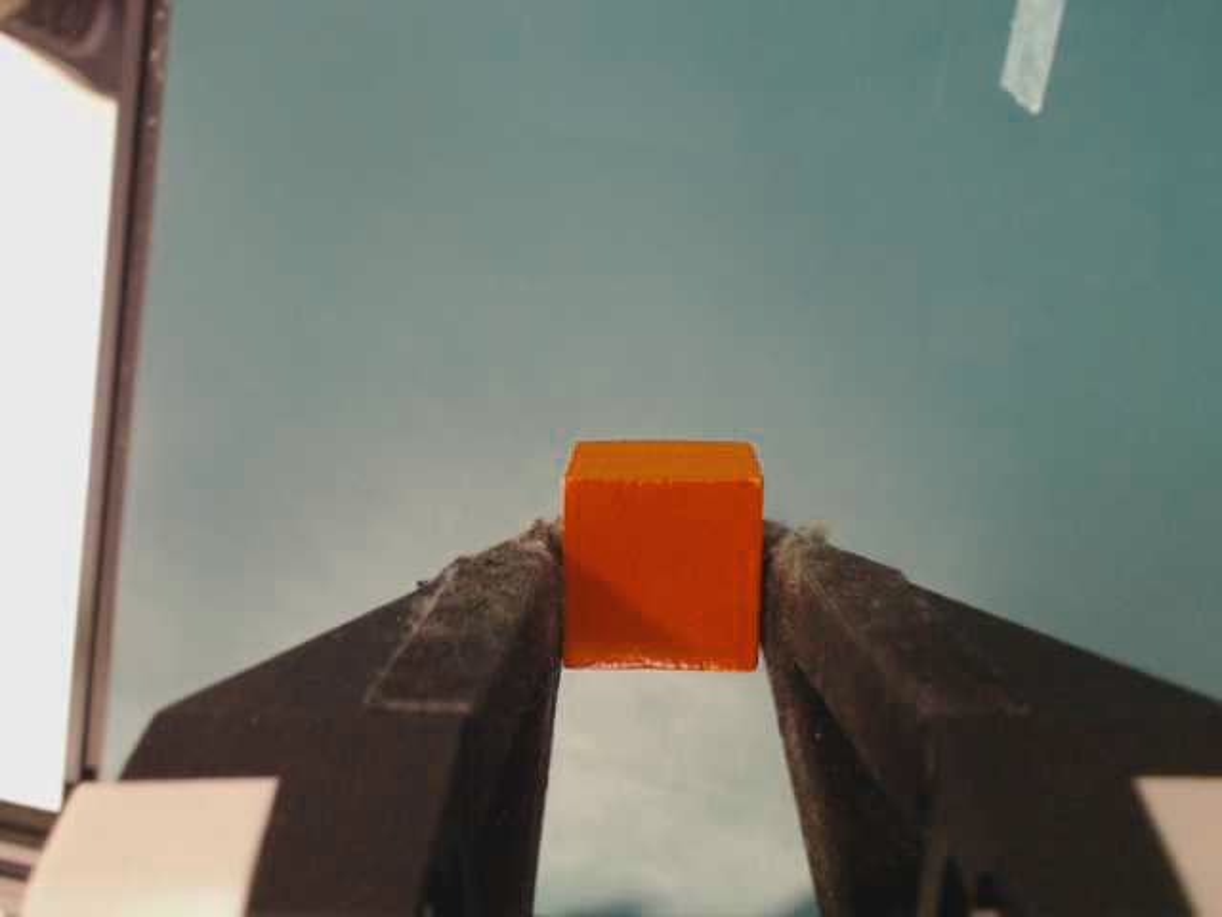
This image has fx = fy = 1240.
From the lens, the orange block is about 13.3 centimeters away.
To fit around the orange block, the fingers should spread 2.1 centimeters.
